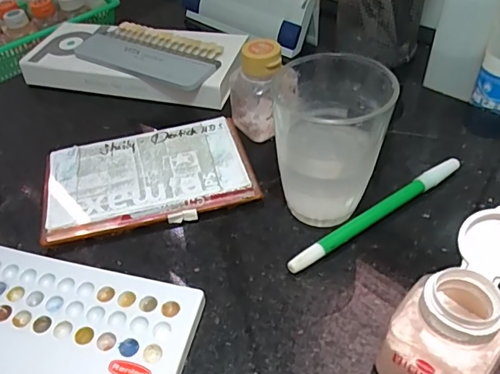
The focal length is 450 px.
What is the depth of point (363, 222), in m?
0.286
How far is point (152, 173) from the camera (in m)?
0.330
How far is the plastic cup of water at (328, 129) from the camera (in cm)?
28.1
